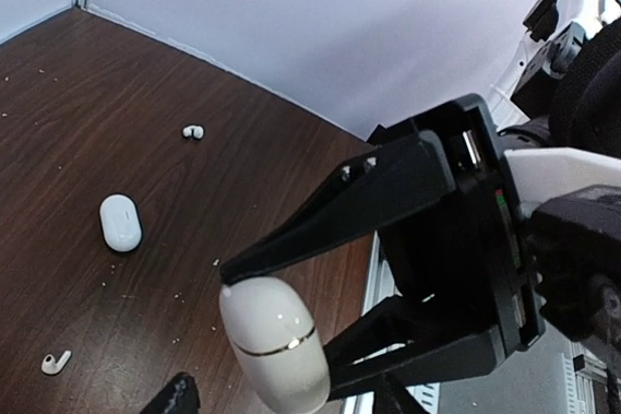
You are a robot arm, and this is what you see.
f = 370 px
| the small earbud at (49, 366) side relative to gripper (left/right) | left |
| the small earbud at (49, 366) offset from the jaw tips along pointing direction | 11.1 centimetres |
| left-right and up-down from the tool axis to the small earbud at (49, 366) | 20.7 centimetres to the left; 15.2 centimetres down |
